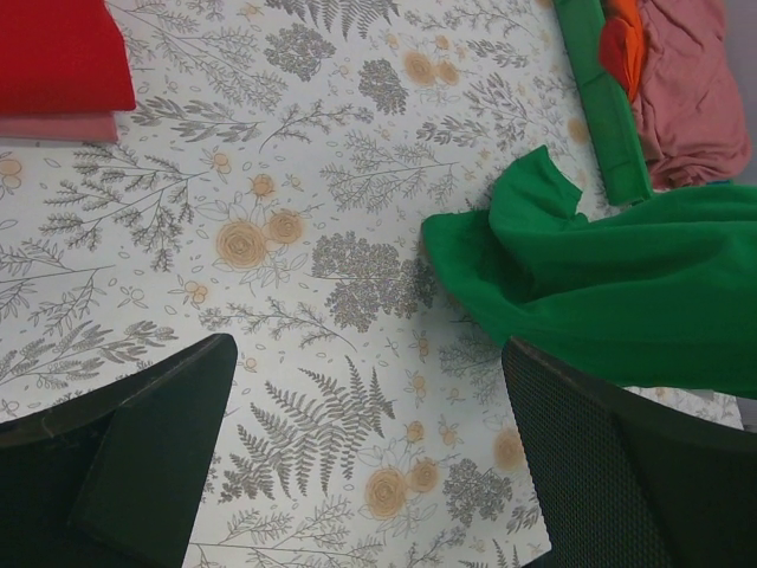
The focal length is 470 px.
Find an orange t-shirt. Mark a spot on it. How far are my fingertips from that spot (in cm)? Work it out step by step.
Where the fingertips would meet: at (365, 344), depth ≈ 14.9 cm
Orange t-shirt: at (623, 40), depth ≈ 56.9 cm
Ahead = object depth − fingertip depth = 56.9 − 14.9 = 42.0 cm
Right of the fingertips ≈ 31.8 cm
Down from the fingertips ≈ -32.5 cm
Total distance = √(ahead² + right² + down²) = √(42.0² + 31.8² + (-32.5)²) = 61.9 cm
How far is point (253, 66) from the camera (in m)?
0.401
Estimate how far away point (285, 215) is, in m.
0.391
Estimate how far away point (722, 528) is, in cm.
5.8
